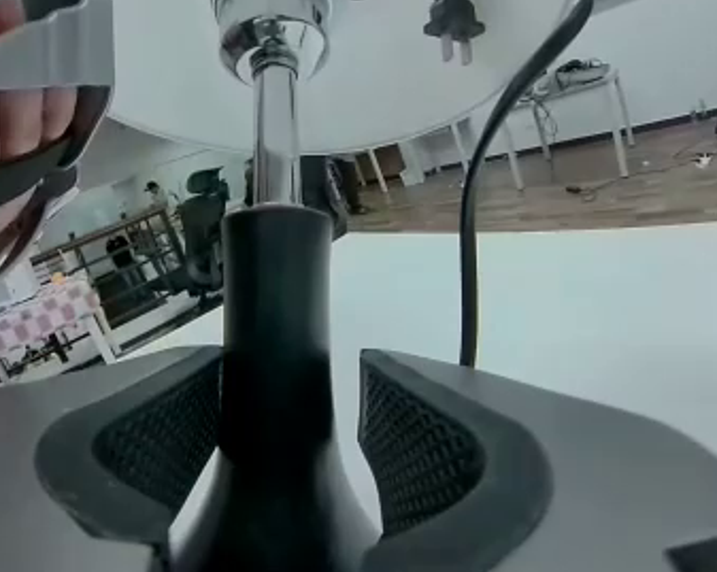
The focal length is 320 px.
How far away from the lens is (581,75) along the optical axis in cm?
188.4

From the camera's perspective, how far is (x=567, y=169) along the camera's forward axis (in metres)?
2.675

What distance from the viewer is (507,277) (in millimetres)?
374

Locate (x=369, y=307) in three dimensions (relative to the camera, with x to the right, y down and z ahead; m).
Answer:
(0.014, 0.027, 0.422)

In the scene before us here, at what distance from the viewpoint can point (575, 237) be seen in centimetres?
38.4

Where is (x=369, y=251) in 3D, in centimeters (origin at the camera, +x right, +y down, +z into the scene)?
(2.0, -6.1, 59.9)

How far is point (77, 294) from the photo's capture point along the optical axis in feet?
4.115

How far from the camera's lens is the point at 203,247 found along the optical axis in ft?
6.479

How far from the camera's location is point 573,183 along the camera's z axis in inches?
92.70

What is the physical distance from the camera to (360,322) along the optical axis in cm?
39.9

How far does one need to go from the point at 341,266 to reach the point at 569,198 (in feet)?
7.586

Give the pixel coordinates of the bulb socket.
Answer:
(271, 3)
